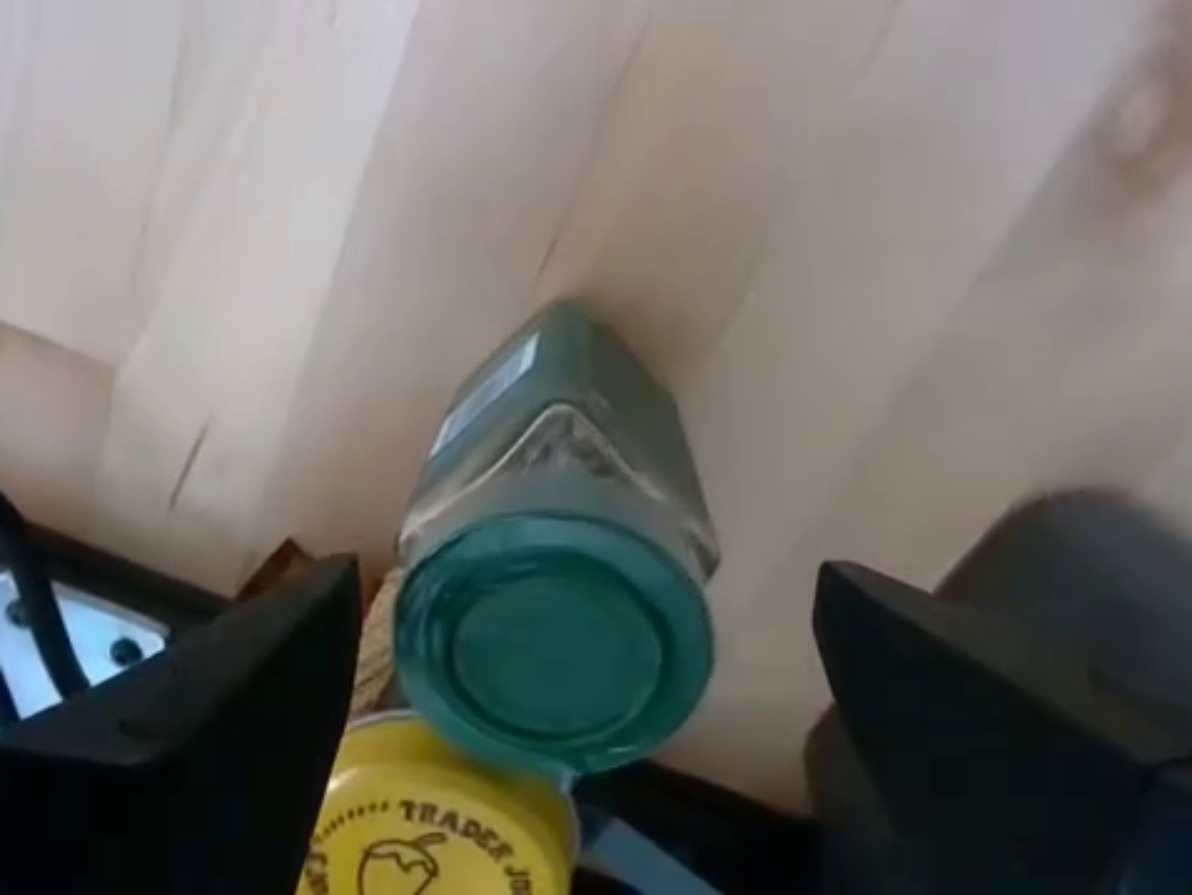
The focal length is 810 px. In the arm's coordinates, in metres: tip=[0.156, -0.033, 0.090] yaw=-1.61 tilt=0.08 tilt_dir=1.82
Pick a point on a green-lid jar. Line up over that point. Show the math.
Green-lid jar: at (554, 629)
Where the gripper would land: (570, 597)
Error right in the picture: about -0.002 m
Error up in the picture: about -0.003 m
Picture right, in the arm's axes = (cos(yaw), sin(yaw)) = (cos(-1.61), sin(-1.61)) = (-0.039, -0.999)
Picture up, in the arm's axes = (-sin(yaw), cos(yaw)) = (0.999, -0.039)
Move = error right * picture right + error up * picture up = -0.002 * (-0.039, -0.999) + (-0.003) * (0.999, -0.039) = (-0.003, 0.002) m
New position = tip + move = (0.156, -0.033) + (-0.003, 0.002) = (0.153, -0.031) m
Length of the move = sqrt((-0.003)^2 + 0.002^2) = 0.004 m
Lined up before the move (within 0.02 m)? 0.004 < 0.02, so yes
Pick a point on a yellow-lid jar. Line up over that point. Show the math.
Yellow-lid jar: at (440, 836)
Where the gripper would land: (570, 597)
Error right in the picture: about -0.018 m
Error up in the picture: about -0.044 m
Picture right, in the arm's axes = (cos(yaw), sin(yaw)) = (cos(-1.61), sin(-1.61)) = (-0.039, -0.999)
Picture up, in the arm's axes = (-sin(yaw), cos(yaw)) = (0.999, -0.039)
Move = error right * picture right + error up * picture up = -0.018 * (-0.039, -0.999) + (-0.044) * (0.999, -0.039) = (-0.043, 0.020) m
New position = tip + move = (0.156, -0.033) + (-0.043, 0.020) = (0.113, -0.013) m
Length of the move = sqrt((-0.043)^2 + 0.020^2) = 0.047 m
Lined up before the move (within 0.02 m)? 0.047 >= 0.02, so no
